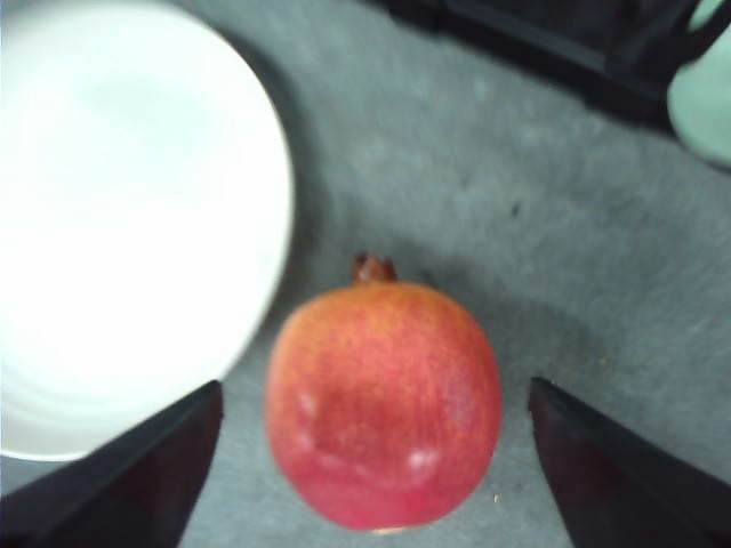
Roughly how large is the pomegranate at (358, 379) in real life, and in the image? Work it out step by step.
True size: about 7.5 cm
Edge pixels: (292, 313), (471, 491)
Apparent size = sqrt((471 - 292)^2 + (491 - 313)^2) = 252 px
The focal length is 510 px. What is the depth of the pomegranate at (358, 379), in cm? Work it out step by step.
Distance from the camera = focal length * true size / apparent size = 510 * 7.5 / 252 = 15.2 cm
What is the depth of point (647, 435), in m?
0.19
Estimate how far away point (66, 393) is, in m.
0.23
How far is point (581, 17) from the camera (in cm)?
21.3
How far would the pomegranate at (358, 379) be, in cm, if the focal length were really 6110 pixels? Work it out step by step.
Distance from the camera = focal length * true size / apparent size = 6110 * 7.5 / 252 = 181.8 cm
